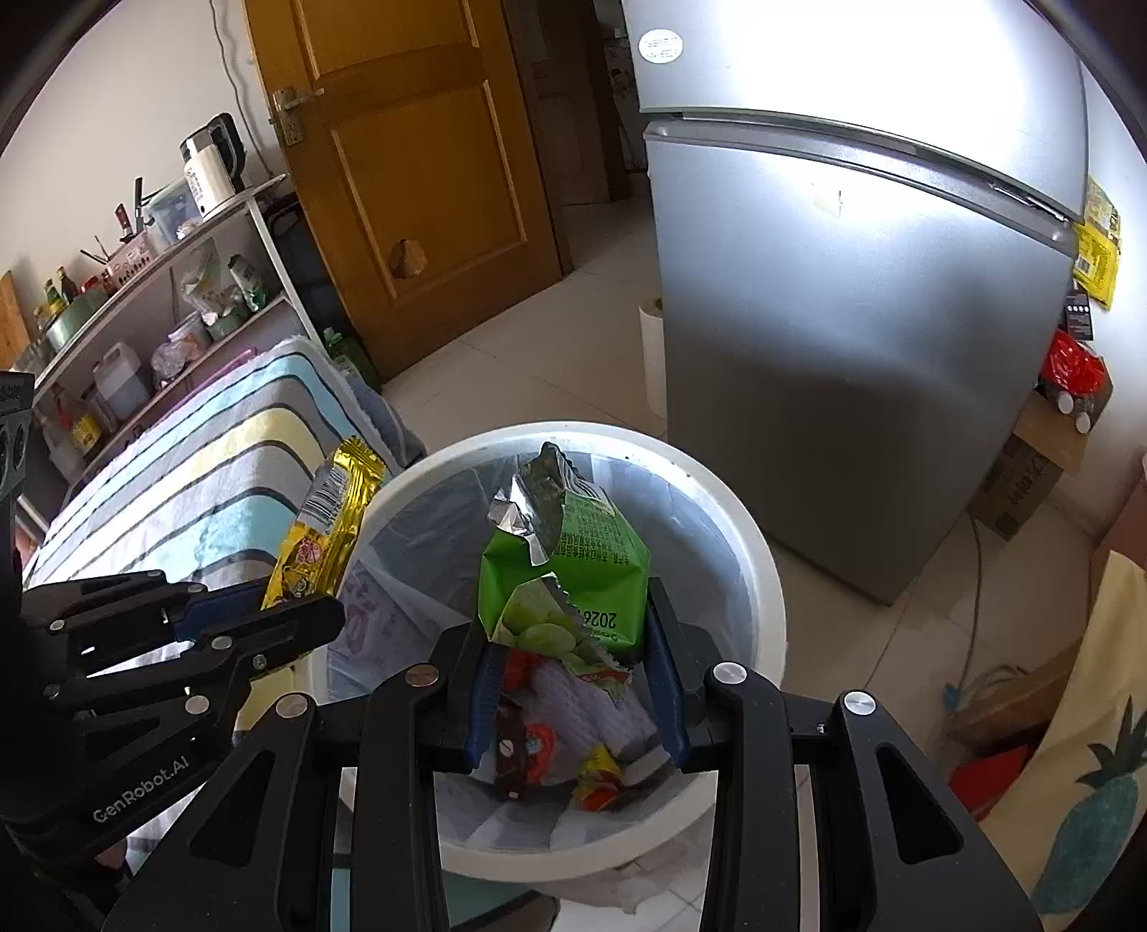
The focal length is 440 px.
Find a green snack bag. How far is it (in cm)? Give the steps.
Position in the image: (559, 525)
Endpoints: (486, 548), (647, 576)
Apparent span = √((647 − 486)² + (576 − 548)²) = 163 px
Actual span ≈ 3.9 cm
Distance = focal length × actual span ÷ apparent span = 440 × 3.9 ÷ 163 = 10.5 cm
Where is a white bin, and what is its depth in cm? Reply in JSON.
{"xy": [424, 535], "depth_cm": 27.6}
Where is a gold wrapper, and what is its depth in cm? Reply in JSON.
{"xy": [316, 548], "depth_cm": 13.3}
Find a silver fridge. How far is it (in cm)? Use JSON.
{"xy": [869, 179], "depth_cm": 24.4}
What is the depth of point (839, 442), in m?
0.459
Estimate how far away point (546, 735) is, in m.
0.273
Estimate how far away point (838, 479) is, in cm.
49.2
